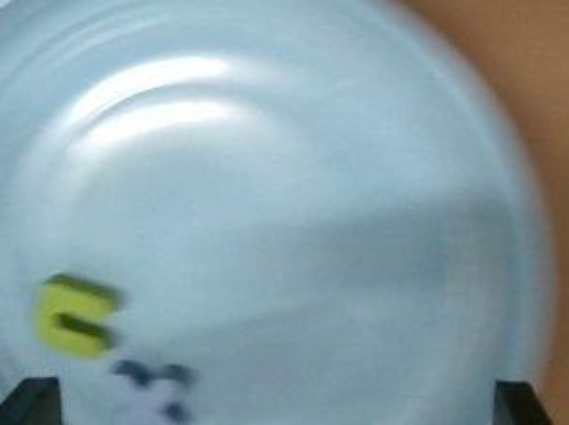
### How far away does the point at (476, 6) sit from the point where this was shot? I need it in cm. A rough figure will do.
21

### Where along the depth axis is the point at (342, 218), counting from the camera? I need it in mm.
229

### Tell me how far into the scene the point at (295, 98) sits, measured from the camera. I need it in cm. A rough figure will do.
22

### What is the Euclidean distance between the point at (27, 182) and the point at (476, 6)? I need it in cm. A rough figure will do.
15

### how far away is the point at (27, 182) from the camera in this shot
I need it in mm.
239

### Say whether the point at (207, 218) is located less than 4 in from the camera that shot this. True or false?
false

